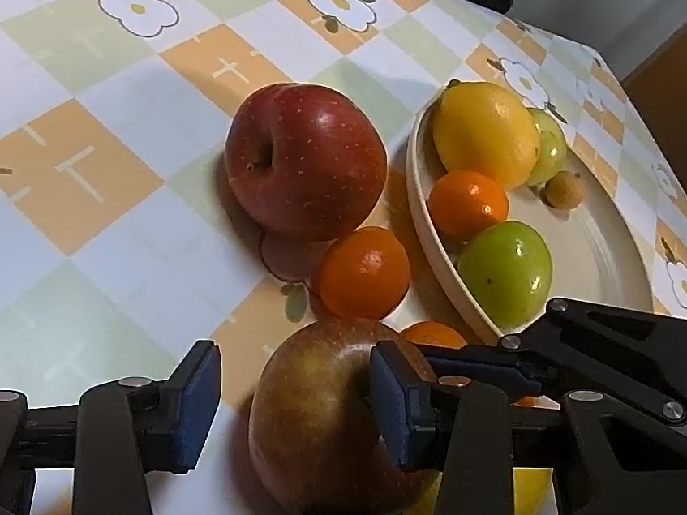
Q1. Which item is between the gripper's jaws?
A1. A large, round, reddish-brown fruit that looks like an apple is between the jaws.

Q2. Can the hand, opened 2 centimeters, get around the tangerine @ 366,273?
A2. nope

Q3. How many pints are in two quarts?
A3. Four pints

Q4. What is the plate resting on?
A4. A checkered tablecloth

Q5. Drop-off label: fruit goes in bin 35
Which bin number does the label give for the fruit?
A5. Bin 35

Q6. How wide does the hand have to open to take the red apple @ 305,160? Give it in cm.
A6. 6.6 centimeters

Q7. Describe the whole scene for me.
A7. A robot gripper reaches over a surface covered with a checkered cloth that has flowers on it. Several pieces of fruit in red, orange, yellow and green are spread around, some on the cloth and some on a pale plate at the right.

